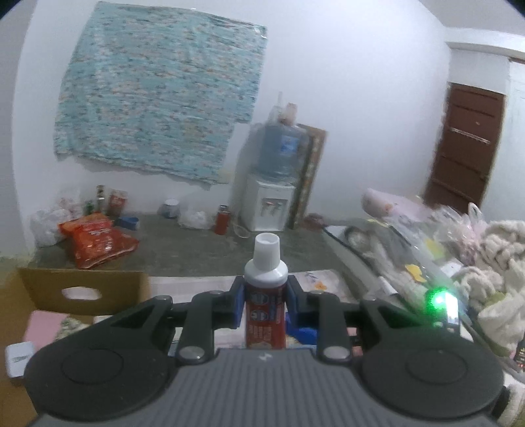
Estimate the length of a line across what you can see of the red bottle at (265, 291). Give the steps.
True size ≈ 2.0 cm
Opposite edges: (246, 291), (284, 291)
Apparent size = 284 - 246 = 38 px
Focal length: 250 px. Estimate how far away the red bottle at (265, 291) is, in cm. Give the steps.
Distance = focal length × true size / apparent size = 250 × 2.0 / 38 = 13.2 cm
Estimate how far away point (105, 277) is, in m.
0.344
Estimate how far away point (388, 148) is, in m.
2.046
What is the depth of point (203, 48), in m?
1.252
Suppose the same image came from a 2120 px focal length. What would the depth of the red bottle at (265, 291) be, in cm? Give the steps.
Distance = focal length × true size / apparent size = 2120 × 2.0 / 38 = 111.6 cm
